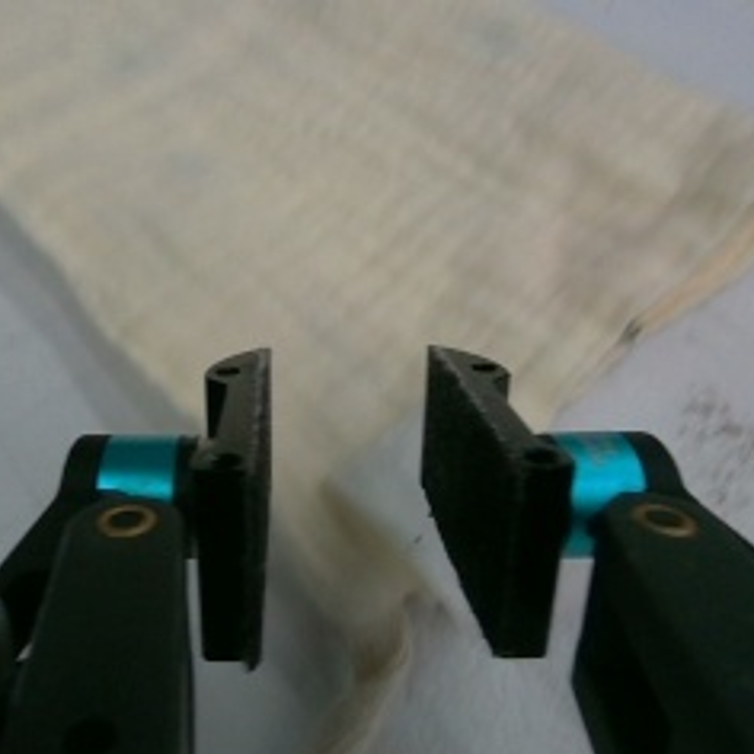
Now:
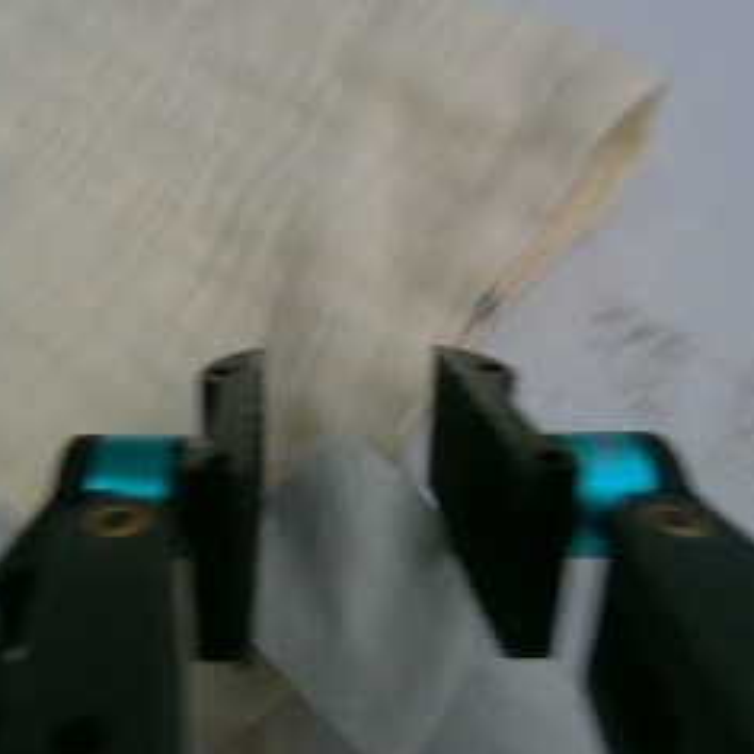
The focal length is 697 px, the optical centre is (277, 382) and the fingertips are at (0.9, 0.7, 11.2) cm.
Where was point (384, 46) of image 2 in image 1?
[562, 118]
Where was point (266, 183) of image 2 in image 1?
[443, 212]
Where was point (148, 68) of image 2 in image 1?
[343, 98]
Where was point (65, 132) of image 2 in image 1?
[259, 137]
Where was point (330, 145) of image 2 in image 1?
[505, 191]
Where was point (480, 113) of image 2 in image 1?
[646, 180]
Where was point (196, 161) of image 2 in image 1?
[378, 180]
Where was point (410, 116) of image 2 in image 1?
[580, 176]
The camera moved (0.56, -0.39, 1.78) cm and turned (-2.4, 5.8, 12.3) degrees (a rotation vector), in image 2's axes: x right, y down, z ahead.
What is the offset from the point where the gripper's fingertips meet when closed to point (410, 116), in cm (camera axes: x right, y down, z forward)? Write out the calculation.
In image 1: (580, 176)
Lens distortion: too large to triangulate
Depth ≈ 15.1 cm
Right of the camera = (x − centre x) × depth ÷ focal length = (410 − 277) × 15.1 ÷ 697 = 2.9 cm
Down from the camera = (y − centre y) × depth ÷ focal length = (116 − 382) × 15.1 ÷ 697 = -5.8 cm
From the fingertips = (right, down, depth) − fingertips = (2.9, -5.8, 15.1) − (0.9, 0.7, 11.2) = (2.0, -6.5, 3.9) cm
Would closing now pinch that exact spot? no
